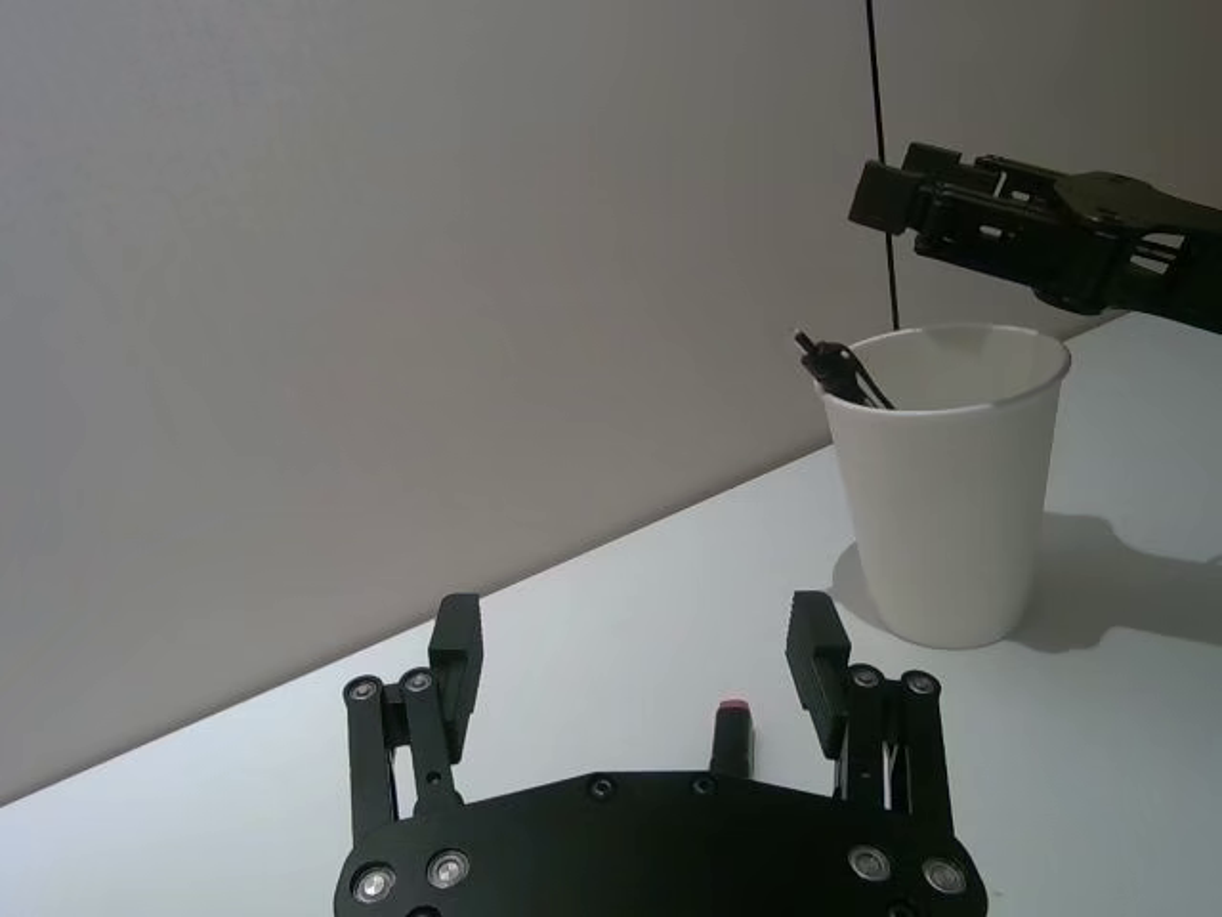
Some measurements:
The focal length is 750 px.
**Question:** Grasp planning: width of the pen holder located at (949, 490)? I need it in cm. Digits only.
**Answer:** 7.2

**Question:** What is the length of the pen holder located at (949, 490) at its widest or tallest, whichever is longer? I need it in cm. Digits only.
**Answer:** 13.2

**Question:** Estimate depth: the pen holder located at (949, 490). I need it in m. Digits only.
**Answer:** 0.261

